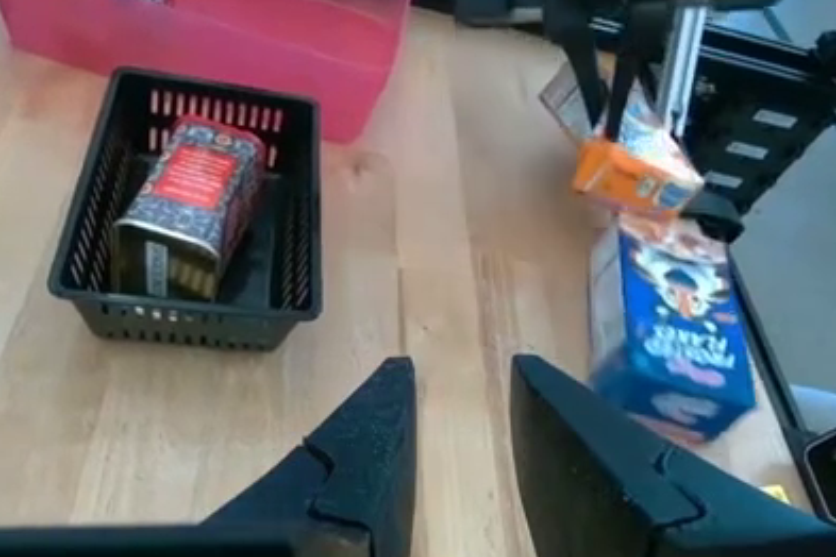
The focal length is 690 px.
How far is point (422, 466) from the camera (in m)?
0.326
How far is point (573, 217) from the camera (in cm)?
47.2
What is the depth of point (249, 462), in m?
0.305
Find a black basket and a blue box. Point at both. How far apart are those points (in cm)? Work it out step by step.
Black basket: pixel (149, 100), depth ≈ 37.2 cm
Blue box: pixel (675, 370), depth ≈ 35.0 cm
Difference across the image ≈ 31.1 cm
Depth difference = 37.2 − 35.0 = 2.2 cm
Distance = √(difference across the image² + depth difference²) = √(31.1² + 2.2²) = 31.2 cm
